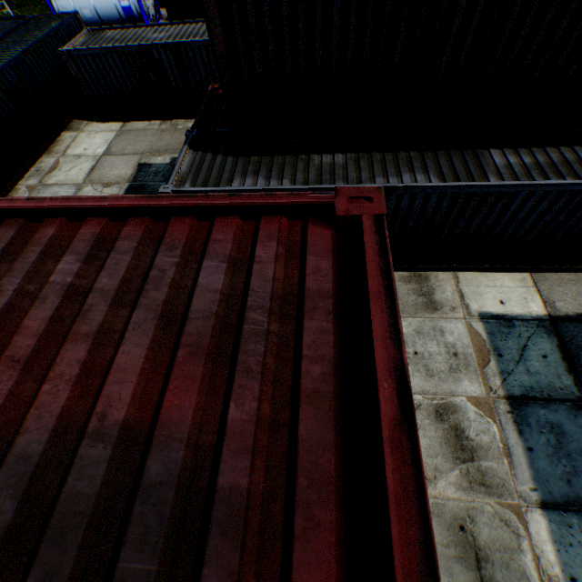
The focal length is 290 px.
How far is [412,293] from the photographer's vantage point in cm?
822

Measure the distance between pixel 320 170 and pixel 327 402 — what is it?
260 inches

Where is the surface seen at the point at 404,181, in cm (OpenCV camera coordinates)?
(250, -242, 643)

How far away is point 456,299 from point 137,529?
8.67 meters

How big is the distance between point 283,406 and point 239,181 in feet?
21.4

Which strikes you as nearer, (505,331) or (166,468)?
(166,468)

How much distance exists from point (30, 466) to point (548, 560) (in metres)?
7.95

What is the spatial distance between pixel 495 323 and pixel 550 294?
1.92 metres

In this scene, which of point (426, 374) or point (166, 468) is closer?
point (166, 468)

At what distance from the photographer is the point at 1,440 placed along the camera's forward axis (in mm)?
1254

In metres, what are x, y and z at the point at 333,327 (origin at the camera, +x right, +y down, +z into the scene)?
(0.20, 0.18, 1.40)

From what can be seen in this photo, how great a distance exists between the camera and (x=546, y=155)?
6.59 metres

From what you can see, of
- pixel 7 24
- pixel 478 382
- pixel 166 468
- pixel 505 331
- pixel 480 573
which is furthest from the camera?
pixel 7 24

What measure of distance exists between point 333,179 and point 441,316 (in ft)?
15.0

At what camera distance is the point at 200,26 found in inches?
512

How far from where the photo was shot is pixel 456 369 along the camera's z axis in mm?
7000

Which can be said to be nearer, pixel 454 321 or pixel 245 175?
pixel 245 175

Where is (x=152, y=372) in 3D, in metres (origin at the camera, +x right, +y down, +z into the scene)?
(-0.65, 0.38, 1.37)

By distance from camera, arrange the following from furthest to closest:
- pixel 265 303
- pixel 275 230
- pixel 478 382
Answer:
pixel 478 382 > pixel 275 230 > pixel 265 303

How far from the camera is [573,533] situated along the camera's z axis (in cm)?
529

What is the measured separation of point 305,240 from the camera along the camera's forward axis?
68.1 inches

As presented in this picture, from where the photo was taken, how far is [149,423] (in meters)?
1.25

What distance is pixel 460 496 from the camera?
5.69 m
